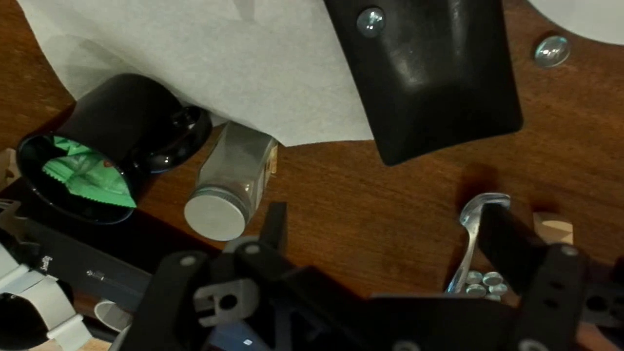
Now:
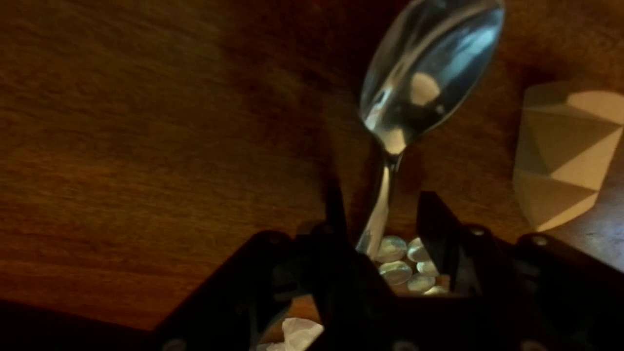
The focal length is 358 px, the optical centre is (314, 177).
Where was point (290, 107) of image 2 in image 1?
[428, 213]
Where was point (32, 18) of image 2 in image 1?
[350, 187]
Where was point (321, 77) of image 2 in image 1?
[442, 204]
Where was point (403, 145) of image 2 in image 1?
[476, 231]
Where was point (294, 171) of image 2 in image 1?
[426, 236]
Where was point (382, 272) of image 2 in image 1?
[467, 288]
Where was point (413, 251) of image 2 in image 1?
[485, 279]
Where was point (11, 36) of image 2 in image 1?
[341, 191]
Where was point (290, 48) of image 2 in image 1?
[431, 196]
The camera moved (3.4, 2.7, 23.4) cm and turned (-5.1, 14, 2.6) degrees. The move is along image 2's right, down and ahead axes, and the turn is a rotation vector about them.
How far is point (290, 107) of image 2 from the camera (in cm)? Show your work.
In image 1: (428, 213)
Lens distortion: small
Without the rotation = (428, 213) rotated by (5.1, -14, -2.6) degrees = (337, 177)
Shift in y = 177 - 107 = 70 px
Pixels from centre = 177 - 177 = 0 px
Depth = (focal length · move down - pixels from centre · move ahead) / shift = (358 · 2.7 - 0 · 23.4) / 70 = (966.6 - 0) / 70 = 966.6 / 70 = 13.8 cm
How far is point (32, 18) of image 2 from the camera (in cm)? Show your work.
In image 1: (350, 187)
Lens distortion: small
Without the rotation = (350, 187) rotated by (5.1, -14, -2.6) degrees = (262, 155)
Shift in x = 262 - 32 = 230 px
Pixels from centre = 262 - 314 = -52 px
Depth = (focal length · move right - pixels from centre · move ahead) / shift = (358 · 3.4 - (-52) · 23.4) / 230 = (1217.2 - (-1216.8)) / 230 = 2434 / 230 = 10.6 cm
